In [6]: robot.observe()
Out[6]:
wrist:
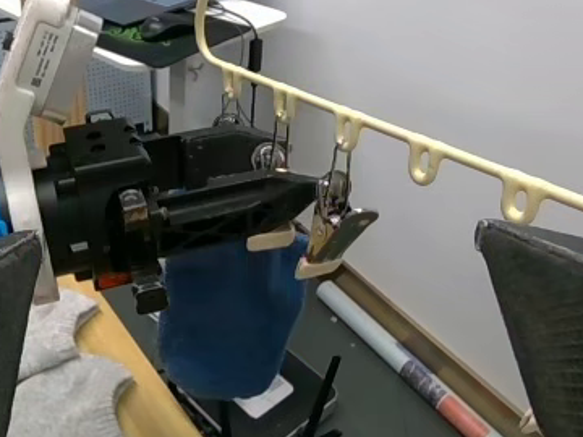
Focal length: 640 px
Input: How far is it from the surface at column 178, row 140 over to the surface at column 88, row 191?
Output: A string stretched from the surface at column 178, row 140 to the surface at column 88, row 191 would measure 6 cm.
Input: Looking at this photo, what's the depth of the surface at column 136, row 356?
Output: The camera sees the surface at column 136, row 356 at a depth of 44 cm.
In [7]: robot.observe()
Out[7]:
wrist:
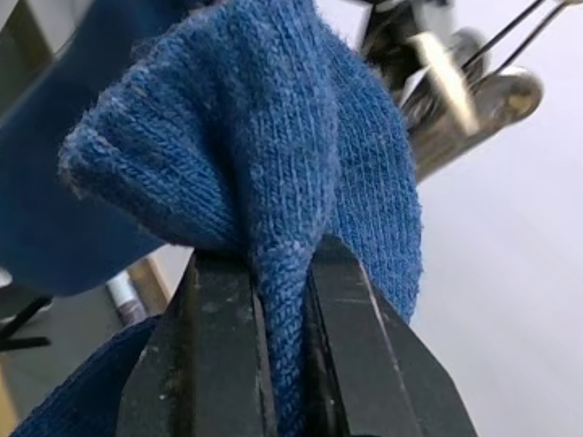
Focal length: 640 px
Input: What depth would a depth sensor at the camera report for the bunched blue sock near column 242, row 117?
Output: The distance from the camera to the bunched blue sock near column 242, row 117 is 8 cm.
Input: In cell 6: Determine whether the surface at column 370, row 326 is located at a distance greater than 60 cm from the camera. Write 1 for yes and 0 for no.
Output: 1
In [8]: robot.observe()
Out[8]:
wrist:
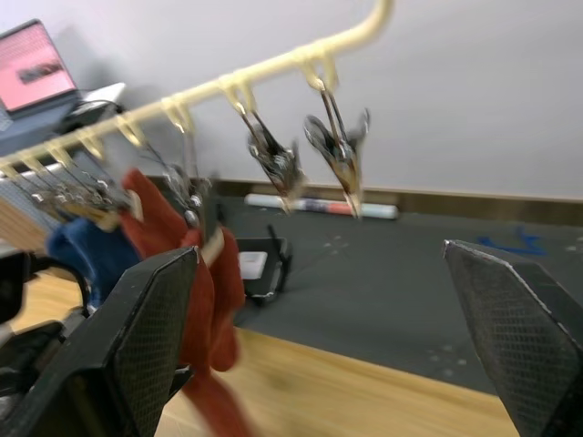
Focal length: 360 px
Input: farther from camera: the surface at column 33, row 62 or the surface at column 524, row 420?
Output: Of the pair the surface at column 33, row 62 and the surface at column 524, row 420, the one farther out is the surface at column 33, row 62.
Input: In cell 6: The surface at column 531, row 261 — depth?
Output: The camera sees the surface at column 531, row 261 at a depth of 10 cm.
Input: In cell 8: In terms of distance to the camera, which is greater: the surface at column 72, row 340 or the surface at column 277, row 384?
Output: Between the surface at column 277, row 384 and the surface at column 72, row 340, the one that lies farther from the camera is the surface at column 277, row 384.
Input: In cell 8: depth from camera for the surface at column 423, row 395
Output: The surface at column 423, row 395 appears at a camera distance of 28 cm.
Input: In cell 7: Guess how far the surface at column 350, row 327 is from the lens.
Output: Looking through the camera, the surface at column 350, row 327 is about 7 cm away.
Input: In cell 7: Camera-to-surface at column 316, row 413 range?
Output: Seen from the camera, the surface at column 316, row 413 lies at a depth of 7 cm.
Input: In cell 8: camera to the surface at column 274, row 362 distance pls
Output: The depth of the surface at column 274, row 362 is 34 cm.
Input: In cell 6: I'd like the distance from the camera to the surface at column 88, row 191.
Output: In camera coordinates, the surface at column 88, row 191 has a depth of 21 cm.
